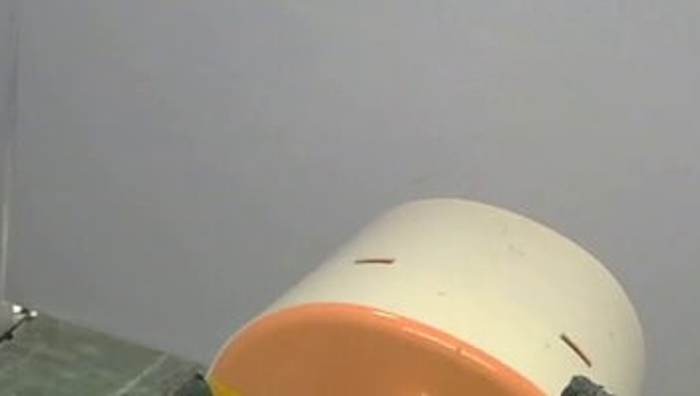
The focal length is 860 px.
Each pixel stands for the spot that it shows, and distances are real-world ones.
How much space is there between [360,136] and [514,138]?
10.8 centimetres

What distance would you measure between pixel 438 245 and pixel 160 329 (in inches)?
13.22

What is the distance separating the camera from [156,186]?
670 mm

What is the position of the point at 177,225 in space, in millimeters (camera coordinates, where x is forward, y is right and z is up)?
(680, -132, -23)

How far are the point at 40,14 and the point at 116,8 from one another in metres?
0.058

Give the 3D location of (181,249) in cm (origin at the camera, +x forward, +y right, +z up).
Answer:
(68.8, -13.1, -4.2)

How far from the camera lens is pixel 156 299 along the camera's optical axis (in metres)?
0.714

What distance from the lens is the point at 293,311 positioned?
42.0 centimetres

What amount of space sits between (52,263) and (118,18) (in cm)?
21.9

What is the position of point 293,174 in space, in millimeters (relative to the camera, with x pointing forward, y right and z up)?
(641, -40, 16)

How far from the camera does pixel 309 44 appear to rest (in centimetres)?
59.9

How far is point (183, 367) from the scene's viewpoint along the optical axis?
71.5cm

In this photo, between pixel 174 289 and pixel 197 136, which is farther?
pixel 174 289

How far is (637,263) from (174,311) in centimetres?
37.1

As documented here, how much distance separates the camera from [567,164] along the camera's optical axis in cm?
58.9

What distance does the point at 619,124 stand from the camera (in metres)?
0.570

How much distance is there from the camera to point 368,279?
0.434 meters

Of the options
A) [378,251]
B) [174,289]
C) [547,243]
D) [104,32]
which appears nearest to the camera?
[378,251]

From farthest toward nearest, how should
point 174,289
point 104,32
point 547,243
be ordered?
1. point 174,289
2. point 104,32
3. point 547,243

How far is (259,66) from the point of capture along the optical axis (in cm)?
61.3

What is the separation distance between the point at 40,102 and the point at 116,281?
152 mm

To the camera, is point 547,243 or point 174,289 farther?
point 174,289
